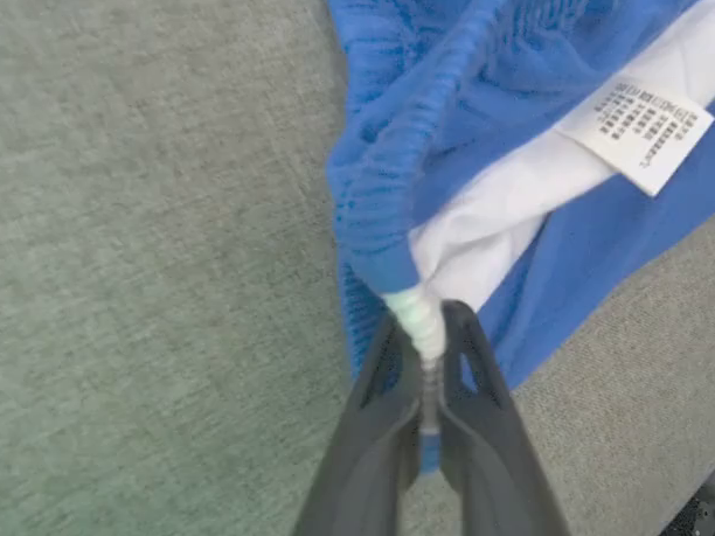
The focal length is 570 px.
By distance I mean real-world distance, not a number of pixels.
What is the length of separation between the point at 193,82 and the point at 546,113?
7.6 centimetres

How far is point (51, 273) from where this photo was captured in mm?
113

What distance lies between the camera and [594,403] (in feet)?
0.498

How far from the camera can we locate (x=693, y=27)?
143mm

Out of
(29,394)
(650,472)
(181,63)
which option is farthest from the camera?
(650,472)

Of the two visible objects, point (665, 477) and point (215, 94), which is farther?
point (665, 477)

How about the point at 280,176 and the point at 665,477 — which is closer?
the point at 280,176

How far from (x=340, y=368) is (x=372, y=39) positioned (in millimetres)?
72

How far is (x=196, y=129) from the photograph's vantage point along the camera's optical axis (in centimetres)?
12.7

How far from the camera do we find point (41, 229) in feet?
0.374

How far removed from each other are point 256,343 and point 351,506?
62 millimetres

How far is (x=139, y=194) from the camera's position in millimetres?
121

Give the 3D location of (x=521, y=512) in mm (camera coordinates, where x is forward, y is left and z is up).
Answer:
(62, -18, -28)

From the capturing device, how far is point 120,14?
127 mm

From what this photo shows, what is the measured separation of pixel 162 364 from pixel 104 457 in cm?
1.9

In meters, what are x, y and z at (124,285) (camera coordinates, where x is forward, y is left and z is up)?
(0.116, 0.043, -0.003)

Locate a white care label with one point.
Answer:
(646,129)

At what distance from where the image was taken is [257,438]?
0.394ft
